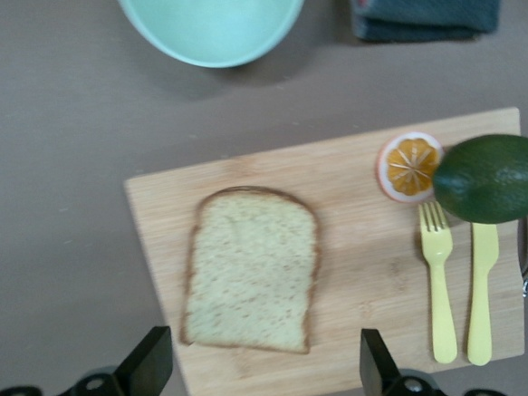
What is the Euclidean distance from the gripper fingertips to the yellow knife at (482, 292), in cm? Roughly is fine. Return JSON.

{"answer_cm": 24}

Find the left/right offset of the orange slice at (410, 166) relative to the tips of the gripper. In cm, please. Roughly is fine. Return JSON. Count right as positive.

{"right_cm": 11}

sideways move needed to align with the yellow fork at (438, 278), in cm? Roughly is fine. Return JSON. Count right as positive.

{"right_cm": 14}

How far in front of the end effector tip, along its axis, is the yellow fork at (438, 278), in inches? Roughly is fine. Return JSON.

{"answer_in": 6}

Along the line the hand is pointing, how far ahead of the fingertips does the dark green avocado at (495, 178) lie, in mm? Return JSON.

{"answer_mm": 80}

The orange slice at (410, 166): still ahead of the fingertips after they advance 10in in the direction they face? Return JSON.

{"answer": false}

